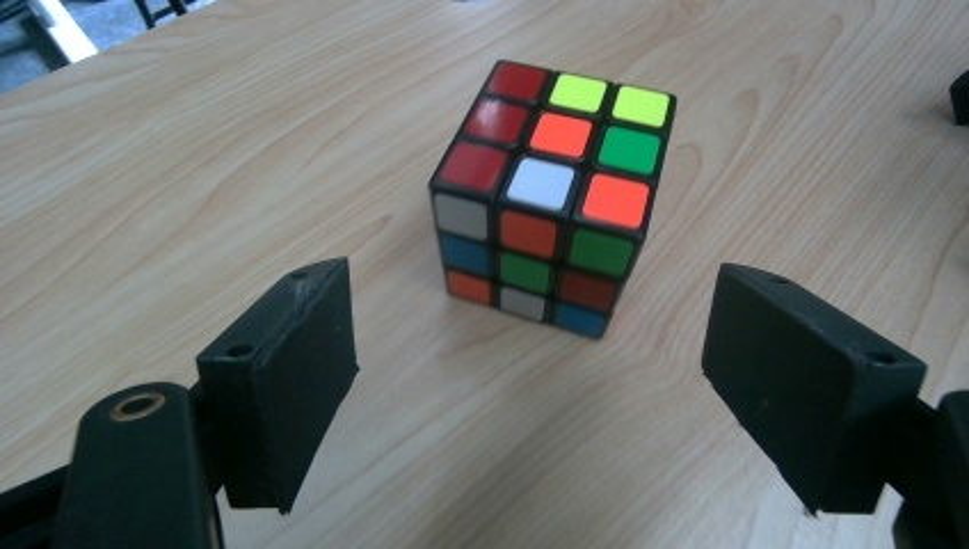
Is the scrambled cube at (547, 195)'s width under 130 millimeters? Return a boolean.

True

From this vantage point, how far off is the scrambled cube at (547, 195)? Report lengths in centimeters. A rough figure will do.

Maybe 12 centimeters.

